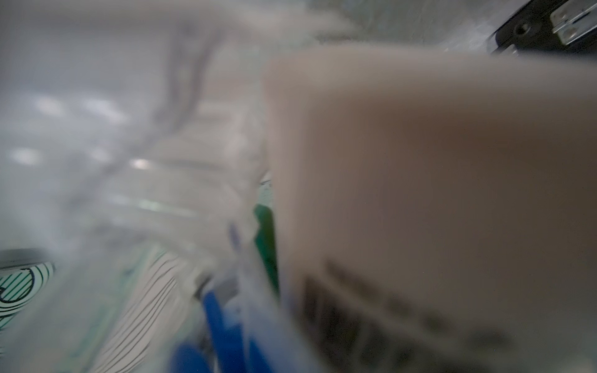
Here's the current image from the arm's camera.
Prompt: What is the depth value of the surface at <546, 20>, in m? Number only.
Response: 0.161

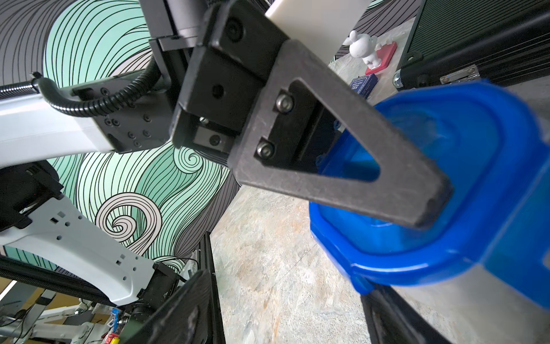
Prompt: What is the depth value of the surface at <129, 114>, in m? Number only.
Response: 0.163

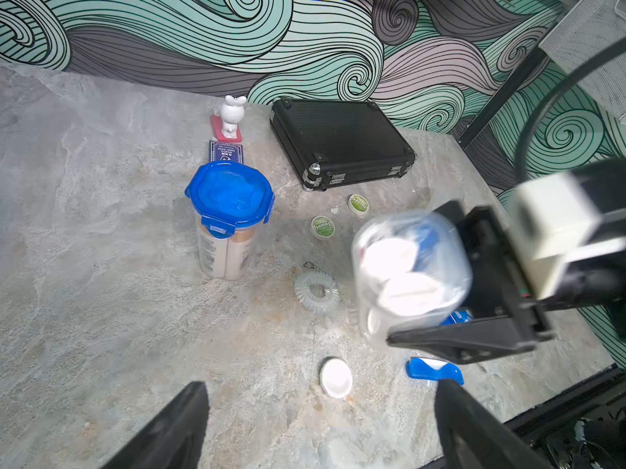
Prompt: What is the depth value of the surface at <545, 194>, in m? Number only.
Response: 0.126

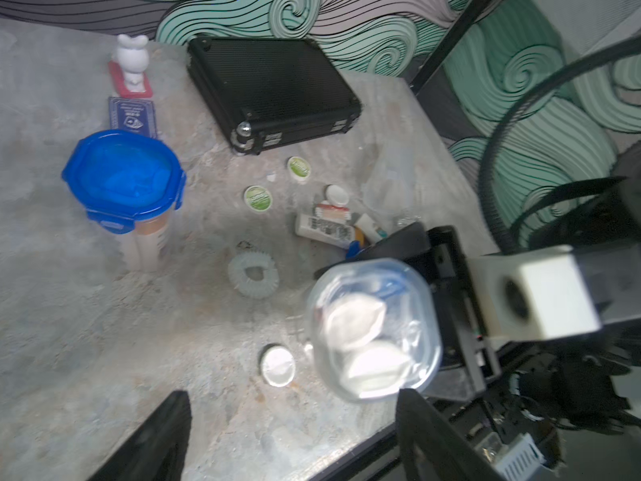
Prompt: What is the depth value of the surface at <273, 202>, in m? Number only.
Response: 0.441

